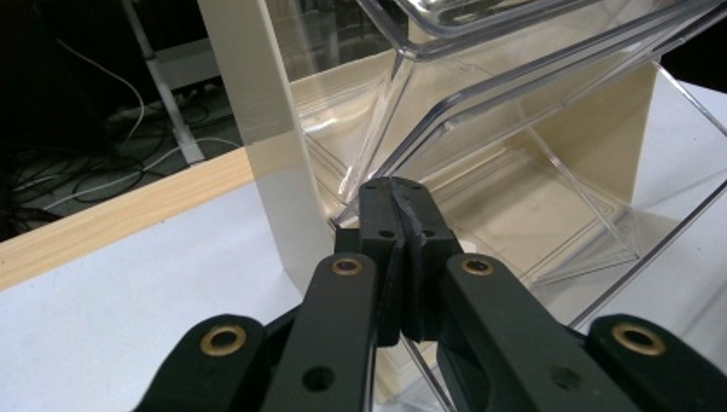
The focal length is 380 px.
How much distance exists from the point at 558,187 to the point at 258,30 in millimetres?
297

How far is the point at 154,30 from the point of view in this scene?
166.7 cm

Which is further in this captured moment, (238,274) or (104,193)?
(104,193)

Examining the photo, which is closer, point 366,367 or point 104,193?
point 366,367

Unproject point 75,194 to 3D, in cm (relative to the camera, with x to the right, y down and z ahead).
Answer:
(-127.7, -5.0, 165.3)

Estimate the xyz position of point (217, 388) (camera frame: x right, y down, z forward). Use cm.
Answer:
(-2.0, 2.5, 5.0)

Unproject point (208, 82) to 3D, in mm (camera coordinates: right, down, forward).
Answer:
(-928, -742, 2244)

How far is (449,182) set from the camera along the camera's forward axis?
1.142 feet

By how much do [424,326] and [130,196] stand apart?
0.433 m

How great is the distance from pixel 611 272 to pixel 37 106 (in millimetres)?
2212

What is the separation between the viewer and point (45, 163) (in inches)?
72.67

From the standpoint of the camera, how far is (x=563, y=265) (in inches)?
10.85

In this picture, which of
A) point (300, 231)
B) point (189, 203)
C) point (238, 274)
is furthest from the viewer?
point (189, 203)

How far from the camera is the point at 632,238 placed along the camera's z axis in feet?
0.959

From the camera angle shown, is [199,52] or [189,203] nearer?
[189,203]

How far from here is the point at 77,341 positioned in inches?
10.33

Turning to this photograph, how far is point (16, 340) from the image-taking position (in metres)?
0.267

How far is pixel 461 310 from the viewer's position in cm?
6.8

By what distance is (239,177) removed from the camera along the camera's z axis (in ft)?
1.402

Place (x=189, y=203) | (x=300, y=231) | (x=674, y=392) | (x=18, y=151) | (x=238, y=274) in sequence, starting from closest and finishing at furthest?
(x=674, y=392), (x=300, y=231), (x=238, y=274), (x=189, y=203), (x=18, y=151)

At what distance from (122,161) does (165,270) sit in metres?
1.847

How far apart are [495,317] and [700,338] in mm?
262

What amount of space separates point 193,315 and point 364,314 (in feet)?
0.825
